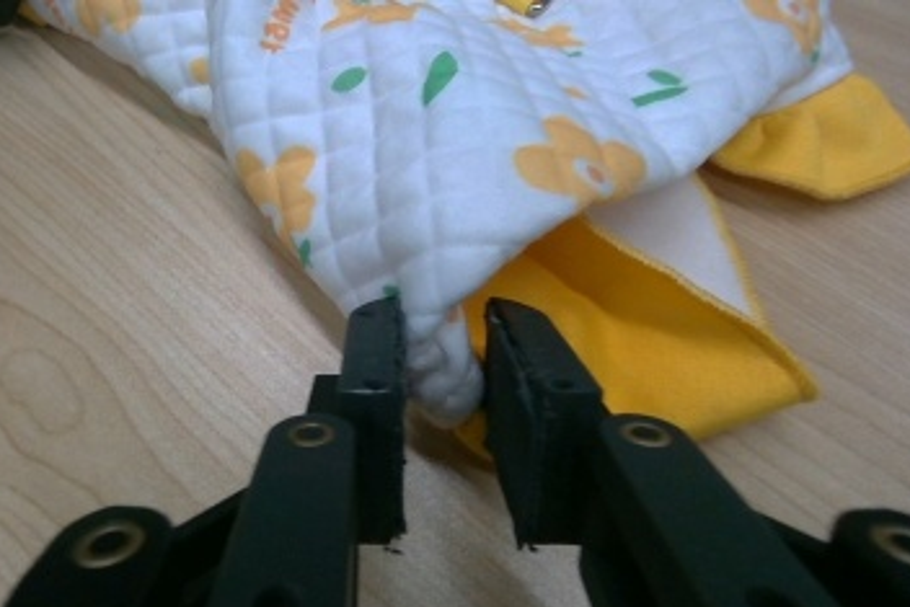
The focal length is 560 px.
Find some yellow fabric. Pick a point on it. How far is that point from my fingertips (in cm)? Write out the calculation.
Where the fingertips would meet: pixel (438, 352), depth ≈ 11.2 cm
Yellow fabric: pixel (836, 145), depth ≈ 14.9 cm
Ahead = object depth - fingertip depth = 14.9 - 11.2 = 3.7 cm
Right of the fingertips ≈ 11.0 cm
Down from the fingertips ≈ -5.3 cm
Distance = √(ahead² + right² + down²) = √(3.7² + 11.0² + (-5.3)²) = 12.8 cm
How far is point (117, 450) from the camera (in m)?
0.113
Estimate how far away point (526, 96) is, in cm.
9.5
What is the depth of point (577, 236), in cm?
12.2
